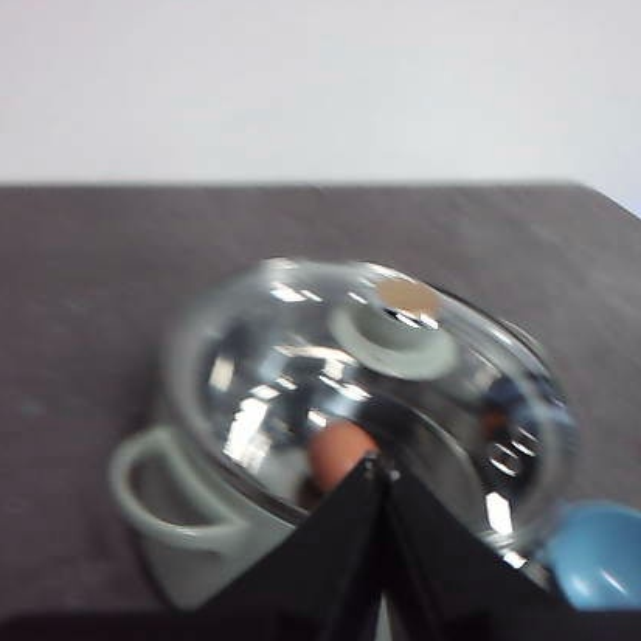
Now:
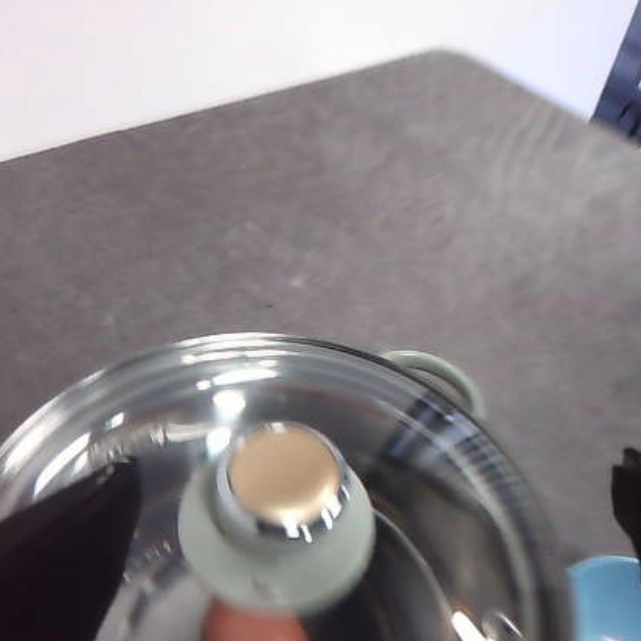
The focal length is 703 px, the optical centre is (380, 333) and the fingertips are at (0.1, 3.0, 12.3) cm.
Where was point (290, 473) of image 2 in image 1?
[409, 299]
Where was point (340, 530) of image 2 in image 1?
[430, 347]
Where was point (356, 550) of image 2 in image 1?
[433, 361]
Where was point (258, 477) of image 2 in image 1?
[393, 294]
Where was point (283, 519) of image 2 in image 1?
[400, 313]
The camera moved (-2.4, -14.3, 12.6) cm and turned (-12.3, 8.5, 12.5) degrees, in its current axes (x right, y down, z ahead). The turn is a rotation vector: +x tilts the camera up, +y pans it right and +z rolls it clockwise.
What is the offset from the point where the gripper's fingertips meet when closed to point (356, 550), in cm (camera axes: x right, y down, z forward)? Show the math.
Same point in image 1: (433, 361)
Lens distortion: small
Without the rotation = (433, 361) rotated by (12.3, -8.5, -12.5) degrees = (317, 209)
Disparity in y = 209 - 550 = -341 px
Pixels from centre = 209 - 333 = -124 px
Depth = (focal length * move down - pixels from centre * move ahead) / disparity = (703 * (-14.3) - (-124) * 12.6) / (-341) = (-10052.9 - (-1562.4)) / (-341) = -8490.5 / (-341) = 24.9 cm
Right of the camera = (x - centre x) * depth / focal length = (356 - 380) * 24.9 / 703 = -0.9 cm
Down from the camera = (y - centre y) * depth / focal length = (550 - 333) * 24.9 / 703 = 7.7 cm
Offset = (right, down, depth) - fingertips = (-0.9, 7.7, 24.9) - (0.1, 3.0, 12.3) = (-1.0, 4.7, 12.6) cm
Between the fingers? no
